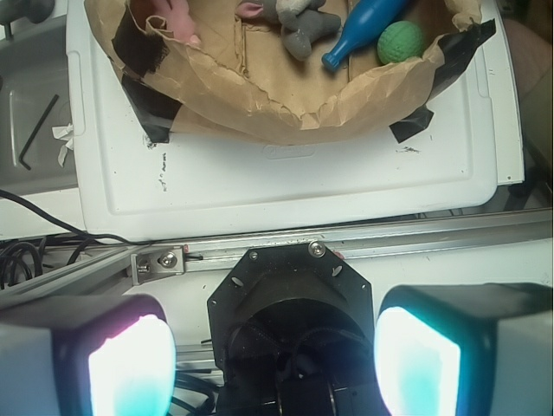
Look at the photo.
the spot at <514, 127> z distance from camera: 27.6 cm.
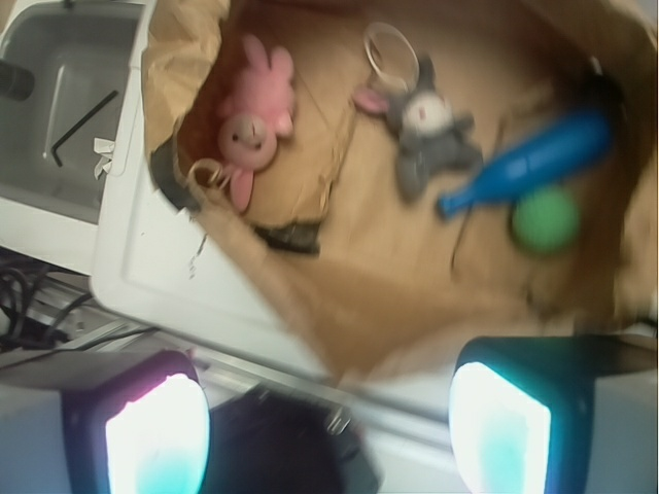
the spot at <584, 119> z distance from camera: 20.9 cm.
